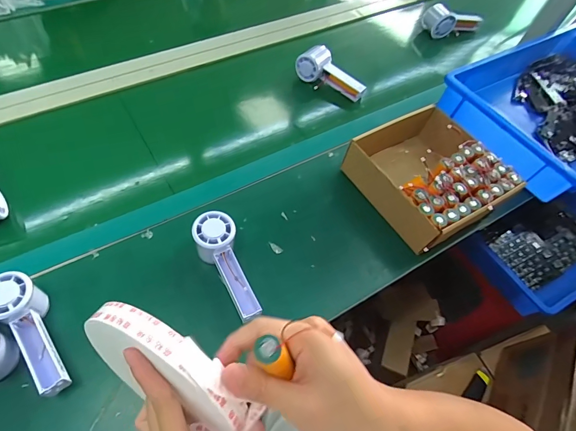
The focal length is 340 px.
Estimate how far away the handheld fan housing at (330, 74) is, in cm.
72.6
